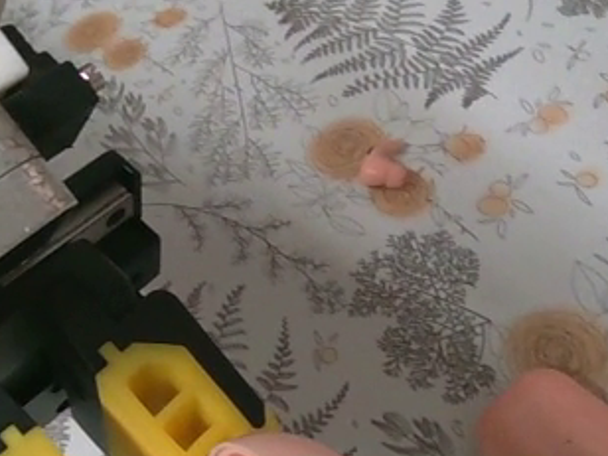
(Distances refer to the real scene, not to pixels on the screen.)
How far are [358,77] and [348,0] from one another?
0.068m

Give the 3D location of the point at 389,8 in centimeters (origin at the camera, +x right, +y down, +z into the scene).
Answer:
(4.9, -12.7, 45.6)

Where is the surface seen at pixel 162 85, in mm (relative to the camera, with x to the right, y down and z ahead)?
(-85, -85, 460)

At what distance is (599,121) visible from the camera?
0.376 meters

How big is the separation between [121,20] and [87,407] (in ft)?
1.259

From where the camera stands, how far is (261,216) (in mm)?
383

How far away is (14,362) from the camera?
172 mm

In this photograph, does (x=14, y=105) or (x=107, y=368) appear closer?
(x=14, y=105)

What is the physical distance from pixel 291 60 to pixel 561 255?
0.636 ft

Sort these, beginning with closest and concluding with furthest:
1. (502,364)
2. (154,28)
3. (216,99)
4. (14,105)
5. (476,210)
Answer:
(14,105), (502,364), (476,210), (216,99), (154,28)

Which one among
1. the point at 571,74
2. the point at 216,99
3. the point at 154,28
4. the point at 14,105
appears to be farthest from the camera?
the point at 154,28

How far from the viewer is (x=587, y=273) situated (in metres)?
0.330

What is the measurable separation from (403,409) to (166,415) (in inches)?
6.50

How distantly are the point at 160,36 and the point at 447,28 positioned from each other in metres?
0.178

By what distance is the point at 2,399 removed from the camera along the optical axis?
0.496 ft

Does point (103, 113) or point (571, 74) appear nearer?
point (571, 74)

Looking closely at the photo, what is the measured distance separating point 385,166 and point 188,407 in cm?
22.5

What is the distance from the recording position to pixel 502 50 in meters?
0.417

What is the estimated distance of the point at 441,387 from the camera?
0.313 metres

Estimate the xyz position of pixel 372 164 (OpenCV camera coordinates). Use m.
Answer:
(0.032, -0.030, 0.372)

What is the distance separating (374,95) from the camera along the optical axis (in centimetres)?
41.7

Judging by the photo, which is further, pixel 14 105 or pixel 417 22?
pixel 417 22

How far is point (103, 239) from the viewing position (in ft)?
0.630
